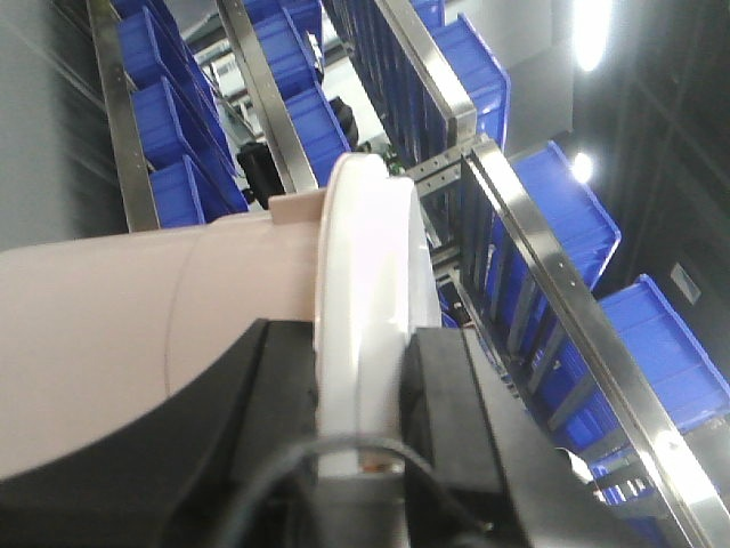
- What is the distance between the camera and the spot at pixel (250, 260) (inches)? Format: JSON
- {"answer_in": 6.6}
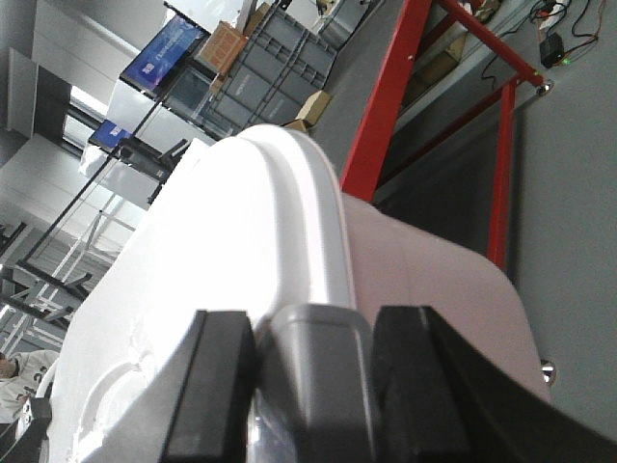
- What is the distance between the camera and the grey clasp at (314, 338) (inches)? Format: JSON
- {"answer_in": 4.0}
